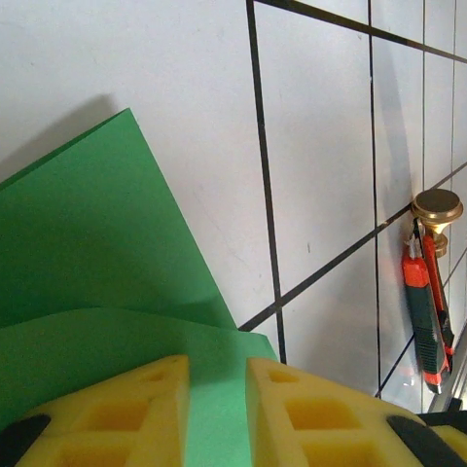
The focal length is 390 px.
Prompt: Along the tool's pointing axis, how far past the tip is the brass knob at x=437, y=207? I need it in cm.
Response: Something like 15 cm.

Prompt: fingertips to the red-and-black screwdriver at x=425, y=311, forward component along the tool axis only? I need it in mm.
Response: 142 mm or so.

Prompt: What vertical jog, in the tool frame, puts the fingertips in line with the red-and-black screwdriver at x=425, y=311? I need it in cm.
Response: For the arm to point straight at the red-and-black screwdriver at x=425, y=311, its up/down shift in the tool frame is 9 cm down.

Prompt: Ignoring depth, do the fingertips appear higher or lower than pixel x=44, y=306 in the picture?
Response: In the picture, the fingertips appear lower than pixel x=44, y=306.

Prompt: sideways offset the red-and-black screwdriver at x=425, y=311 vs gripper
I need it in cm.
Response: Roughly 14 cm right for the red-and-black screwdriver at x=425, y=311.

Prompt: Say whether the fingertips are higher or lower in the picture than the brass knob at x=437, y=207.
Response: In the picture, the fingertips appear lower than the brass knob at x=437, y=207.

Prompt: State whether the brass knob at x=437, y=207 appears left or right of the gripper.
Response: That's right.

